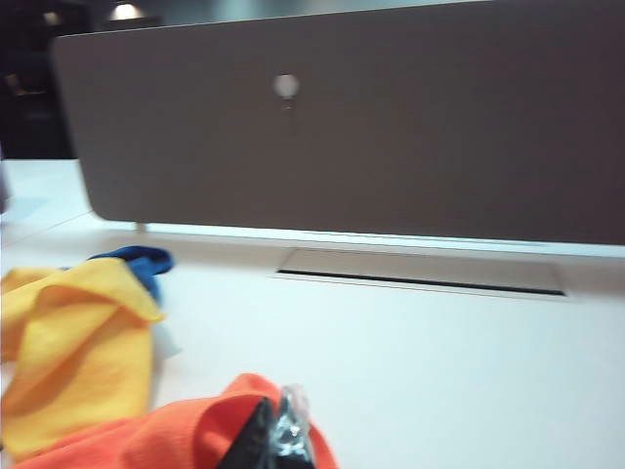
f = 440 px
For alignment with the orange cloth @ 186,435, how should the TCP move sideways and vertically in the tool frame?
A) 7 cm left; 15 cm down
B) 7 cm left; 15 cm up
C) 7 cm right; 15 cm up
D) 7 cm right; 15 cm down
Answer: A
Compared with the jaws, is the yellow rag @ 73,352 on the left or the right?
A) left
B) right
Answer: A
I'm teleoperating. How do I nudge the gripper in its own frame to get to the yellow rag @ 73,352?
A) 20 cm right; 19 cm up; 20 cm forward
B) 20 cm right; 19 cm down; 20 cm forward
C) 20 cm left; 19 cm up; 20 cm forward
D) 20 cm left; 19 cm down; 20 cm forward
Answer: D
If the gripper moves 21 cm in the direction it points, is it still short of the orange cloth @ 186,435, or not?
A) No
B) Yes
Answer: A
